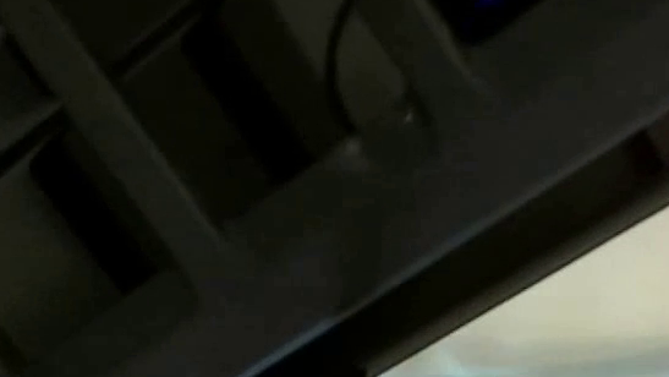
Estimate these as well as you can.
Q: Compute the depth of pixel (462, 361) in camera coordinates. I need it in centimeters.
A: 18.6 centimeters
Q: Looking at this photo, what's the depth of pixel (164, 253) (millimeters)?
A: 164 millimeters
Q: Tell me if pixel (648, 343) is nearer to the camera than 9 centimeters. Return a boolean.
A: false
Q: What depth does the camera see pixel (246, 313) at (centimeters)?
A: 15.9 centimeters
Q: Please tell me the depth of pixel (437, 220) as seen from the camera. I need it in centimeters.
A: 15.0 centimeters
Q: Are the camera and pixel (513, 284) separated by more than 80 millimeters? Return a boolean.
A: true
